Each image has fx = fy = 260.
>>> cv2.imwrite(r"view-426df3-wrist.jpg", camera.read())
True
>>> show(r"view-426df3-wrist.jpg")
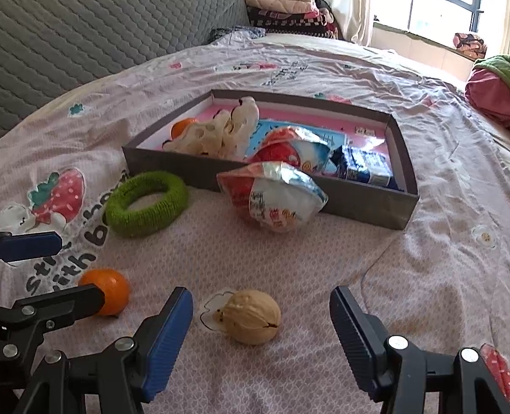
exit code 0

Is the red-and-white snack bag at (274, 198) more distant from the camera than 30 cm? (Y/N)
N.
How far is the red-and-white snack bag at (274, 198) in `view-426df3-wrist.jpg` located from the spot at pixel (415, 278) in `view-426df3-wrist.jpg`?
12 cm.
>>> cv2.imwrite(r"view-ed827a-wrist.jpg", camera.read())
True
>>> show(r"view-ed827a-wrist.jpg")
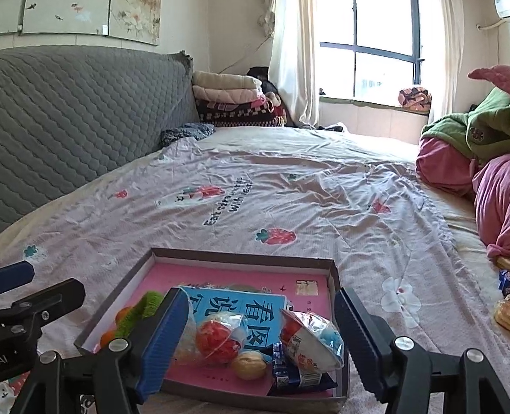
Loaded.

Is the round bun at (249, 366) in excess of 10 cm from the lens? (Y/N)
Y.
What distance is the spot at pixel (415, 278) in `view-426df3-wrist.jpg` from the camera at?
16 cm.
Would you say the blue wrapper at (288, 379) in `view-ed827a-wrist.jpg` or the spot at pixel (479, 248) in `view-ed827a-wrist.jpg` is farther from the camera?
The spot at pixel (479, 248) in `view-ed827a-wrist.jpg`.
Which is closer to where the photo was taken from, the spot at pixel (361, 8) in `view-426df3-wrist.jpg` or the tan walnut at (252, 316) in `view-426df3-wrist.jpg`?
The tan walnut at (252, 316) in `view-426df3-wrist.jpg`.
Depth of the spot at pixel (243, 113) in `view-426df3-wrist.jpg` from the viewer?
25 cm.
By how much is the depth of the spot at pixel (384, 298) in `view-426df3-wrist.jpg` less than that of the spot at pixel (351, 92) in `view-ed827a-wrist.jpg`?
287 cm.
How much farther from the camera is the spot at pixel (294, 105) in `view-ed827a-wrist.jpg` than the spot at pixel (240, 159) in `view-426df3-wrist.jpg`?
220 cm.
